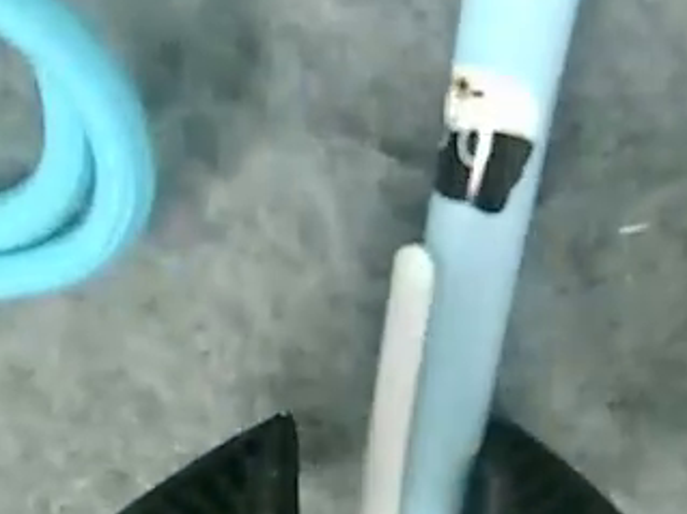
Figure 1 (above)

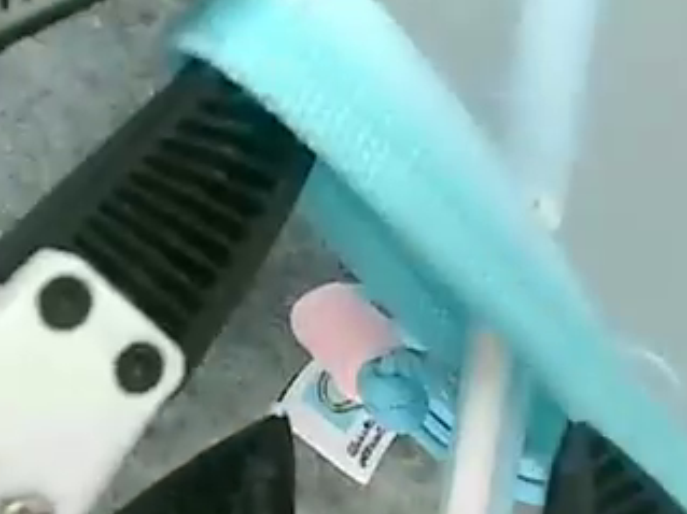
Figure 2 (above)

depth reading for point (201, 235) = 13.1 cm
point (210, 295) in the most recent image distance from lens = 13.3 cm
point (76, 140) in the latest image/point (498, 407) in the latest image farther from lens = point (76, 140) in the latest image
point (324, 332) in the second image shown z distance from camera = 19.5 cm
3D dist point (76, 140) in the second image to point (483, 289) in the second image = 11.3 cm
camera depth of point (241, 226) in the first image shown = 11.5 cm
